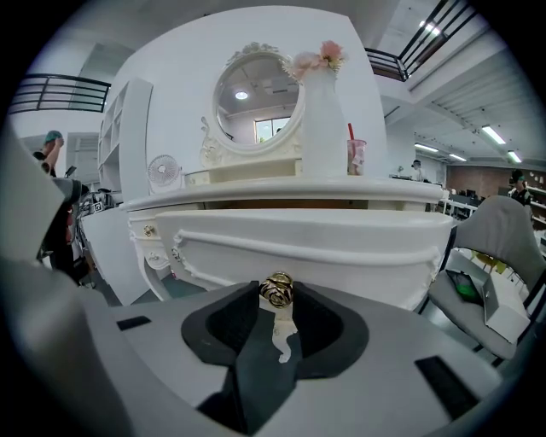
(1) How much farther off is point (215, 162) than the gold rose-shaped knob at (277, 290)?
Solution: 53 centimetres
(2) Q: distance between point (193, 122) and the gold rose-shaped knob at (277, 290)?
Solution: 96 centimetres
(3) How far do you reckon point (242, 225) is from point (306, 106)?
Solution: 27 centimetres
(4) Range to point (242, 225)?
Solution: 12 centimetres
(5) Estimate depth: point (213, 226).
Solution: 13 centimetres
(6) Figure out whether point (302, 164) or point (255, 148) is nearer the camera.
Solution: Point (302, 164)
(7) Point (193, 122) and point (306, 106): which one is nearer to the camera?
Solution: Point (306, 106)
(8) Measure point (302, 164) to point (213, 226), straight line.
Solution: 22 centimetres
